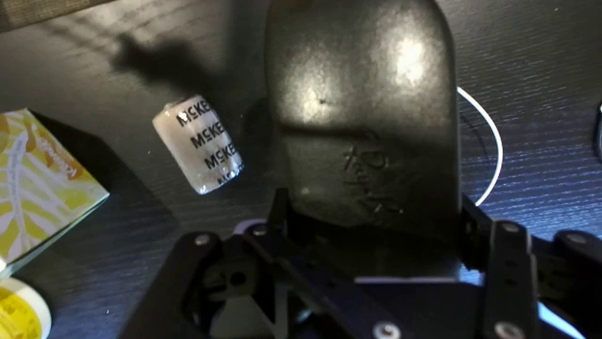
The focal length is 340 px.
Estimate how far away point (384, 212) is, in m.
0.138
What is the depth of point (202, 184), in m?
0.299
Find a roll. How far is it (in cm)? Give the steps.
Position in the image: (200, 143)
Edges: (173, 102), (225, 183)
Apparent span = √((225 − 173)² + (183 − 102)²) = 96 px
True span ≈ 7.9 cm
Distance = focal length × true span / apparent span = 340 × 7.9 / 96 = 28.0 cm
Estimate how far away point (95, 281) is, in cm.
39.0
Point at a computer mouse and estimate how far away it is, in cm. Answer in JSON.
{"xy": [365, 113], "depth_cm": 12.9}
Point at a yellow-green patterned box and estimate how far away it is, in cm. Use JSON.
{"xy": [49, 183], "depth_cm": 29.9}
